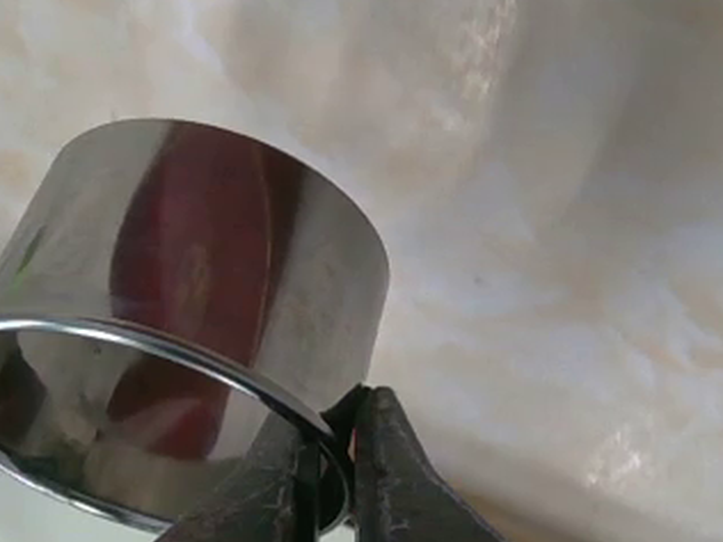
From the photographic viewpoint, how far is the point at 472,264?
19.1cm

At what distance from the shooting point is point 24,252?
0.129 metres

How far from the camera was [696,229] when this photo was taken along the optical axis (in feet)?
0.555

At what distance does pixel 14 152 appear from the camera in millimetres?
221

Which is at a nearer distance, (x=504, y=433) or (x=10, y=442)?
(x=10, y=442)

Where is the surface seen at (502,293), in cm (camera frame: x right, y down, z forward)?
(2.7, 0.4, 19.3)

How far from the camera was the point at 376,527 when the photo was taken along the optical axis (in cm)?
9.1

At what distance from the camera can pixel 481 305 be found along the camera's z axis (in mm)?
196

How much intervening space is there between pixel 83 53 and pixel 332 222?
0.286 ft

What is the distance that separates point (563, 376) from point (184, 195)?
100 mm

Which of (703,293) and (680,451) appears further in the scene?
(680,451)

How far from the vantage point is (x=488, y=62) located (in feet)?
0.545

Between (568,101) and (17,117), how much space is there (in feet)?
0.394

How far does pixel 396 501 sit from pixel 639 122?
0.299ft

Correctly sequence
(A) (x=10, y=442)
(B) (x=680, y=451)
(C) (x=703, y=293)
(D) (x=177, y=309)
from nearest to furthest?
(D) (x=177, y=309)
(A) (x=10, y=442)
(C) (x=703, y=293)
(B) (x=680, y=451)

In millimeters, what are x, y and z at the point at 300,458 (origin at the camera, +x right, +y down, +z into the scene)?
(-7, 21, 111)

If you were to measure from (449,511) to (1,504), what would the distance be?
0.252 meters

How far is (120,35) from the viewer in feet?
0.628

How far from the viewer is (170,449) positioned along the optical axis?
0.161 metres

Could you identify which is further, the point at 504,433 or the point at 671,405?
the point at 504,433

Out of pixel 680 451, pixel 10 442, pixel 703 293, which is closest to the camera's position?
pixel 10 442

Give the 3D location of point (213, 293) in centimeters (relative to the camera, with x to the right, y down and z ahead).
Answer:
(-1.8, 0.3, 12.1)

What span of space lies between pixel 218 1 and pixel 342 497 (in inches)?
4.35
